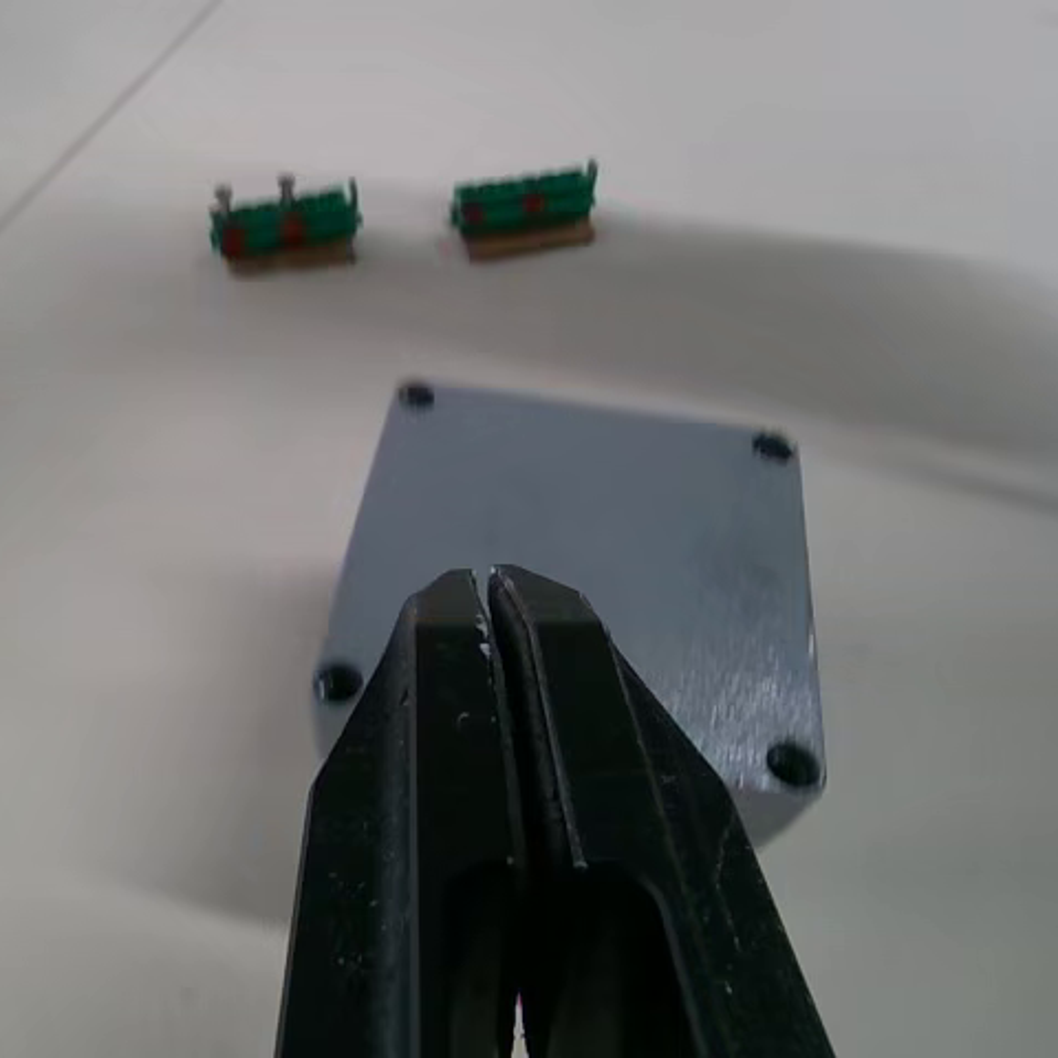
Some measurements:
Q1. The green terminal block at (538, 210): how wide? Tell me briefly.
A1. The green terminal block at (538, 210): about 2.4 cm.

Q2. How long is the green terminal block at (538, 210) physically? Tell me briefly.
A2. About 4.9 cm, I think.

